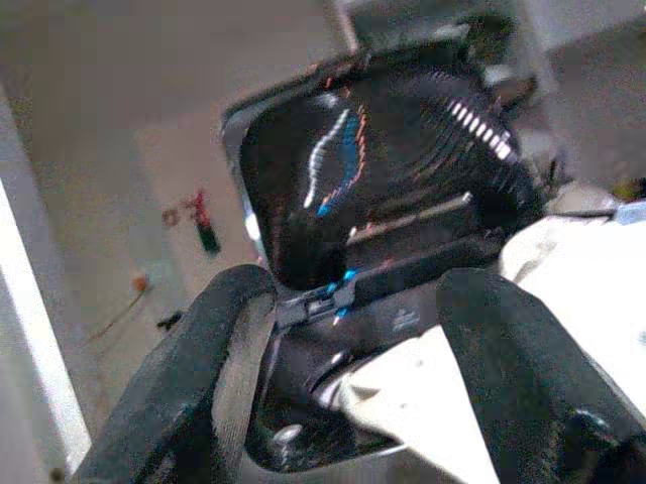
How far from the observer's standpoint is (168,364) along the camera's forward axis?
0.209ft

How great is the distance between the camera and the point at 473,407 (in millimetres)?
87

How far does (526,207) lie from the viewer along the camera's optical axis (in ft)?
2.051

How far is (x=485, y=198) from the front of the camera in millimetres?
632

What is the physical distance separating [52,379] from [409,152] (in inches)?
20.37

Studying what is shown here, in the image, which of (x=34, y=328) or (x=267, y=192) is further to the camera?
(x=267, y=192)

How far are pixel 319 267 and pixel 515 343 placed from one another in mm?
559

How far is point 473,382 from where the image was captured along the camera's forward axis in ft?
0.286

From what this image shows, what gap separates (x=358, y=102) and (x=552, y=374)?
0.594m

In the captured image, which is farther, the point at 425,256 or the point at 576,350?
the point at 425,256

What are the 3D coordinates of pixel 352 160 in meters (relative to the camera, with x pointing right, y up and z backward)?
(0.040, 0.119, -0.608)

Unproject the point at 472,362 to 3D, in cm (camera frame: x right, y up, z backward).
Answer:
(3.1, -2.6, -8.7)

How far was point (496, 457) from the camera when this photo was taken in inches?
3.01

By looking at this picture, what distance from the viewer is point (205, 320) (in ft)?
0.236

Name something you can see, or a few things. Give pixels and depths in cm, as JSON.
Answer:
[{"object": "raised black machine lid", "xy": [384, 170], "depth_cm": 61.0}]

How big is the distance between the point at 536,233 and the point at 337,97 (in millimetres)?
377

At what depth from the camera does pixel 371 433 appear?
0.270 meters

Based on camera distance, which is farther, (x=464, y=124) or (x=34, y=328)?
(x=464, y=124)
